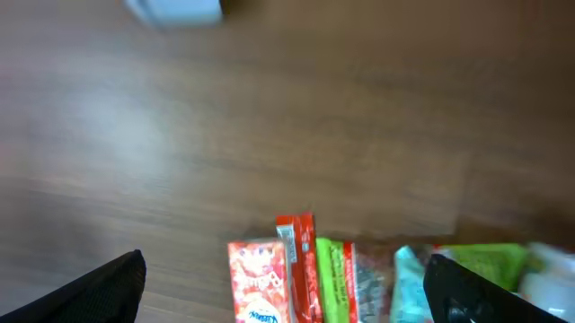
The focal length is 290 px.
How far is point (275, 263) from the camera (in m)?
0.239
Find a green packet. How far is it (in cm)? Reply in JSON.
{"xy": [354, 266], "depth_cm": 25.1}
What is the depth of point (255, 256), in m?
0.243
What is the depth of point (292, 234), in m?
0.274
